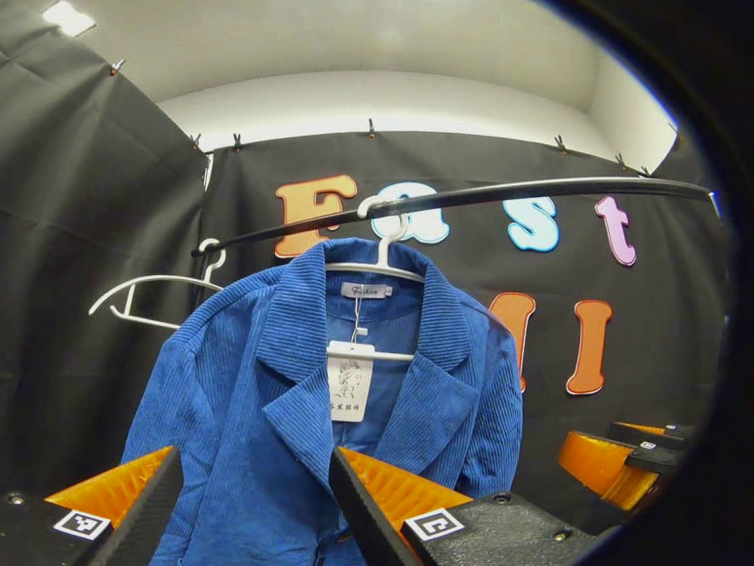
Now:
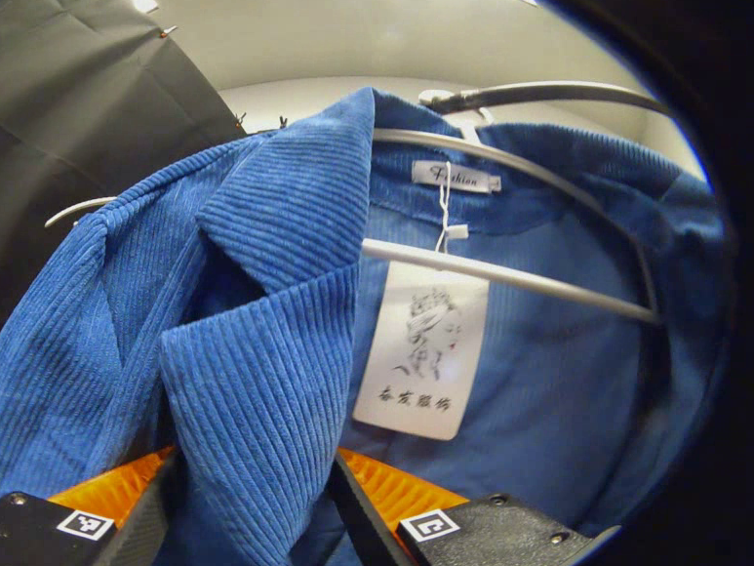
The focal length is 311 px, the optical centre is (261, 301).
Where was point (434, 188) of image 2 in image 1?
[352, 299]
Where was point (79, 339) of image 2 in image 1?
[196, 406]
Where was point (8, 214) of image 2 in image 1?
[23, 283]
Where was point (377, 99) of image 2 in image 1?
[321, 251]
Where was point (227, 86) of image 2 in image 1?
[177, 93]
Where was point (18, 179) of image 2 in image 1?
[21, 250]
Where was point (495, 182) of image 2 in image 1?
[388, 290]
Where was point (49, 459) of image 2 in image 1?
[193, 463]
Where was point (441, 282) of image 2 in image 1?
[353, 356]
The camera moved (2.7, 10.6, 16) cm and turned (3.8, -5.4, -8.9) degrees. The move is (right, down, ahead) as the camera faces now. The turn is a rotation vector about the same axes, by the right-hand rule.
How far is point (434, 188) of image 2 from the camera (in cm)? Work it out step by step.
Same point in image 1: (352, 299)
Lens distortion: too large to triangulate
Depth by eye ≈ 14.4 cm
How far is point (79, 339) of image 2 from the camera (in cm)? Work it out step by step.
Same point in image 1: (196, 406)
Lens distortion: too large to triangulate
Depth by eye ≈ 12.1 cm
